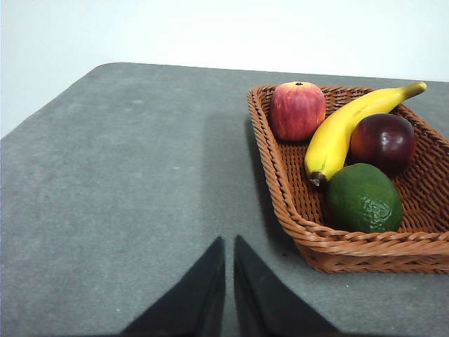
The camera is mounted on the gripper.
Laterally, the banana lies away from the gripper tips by 0.127 metres right.
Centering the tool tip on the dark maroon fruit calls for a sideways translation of 0.154 metres right.
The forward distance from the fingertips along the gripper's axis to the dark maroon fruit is 0.207 metres.
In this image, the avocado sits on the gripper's right.
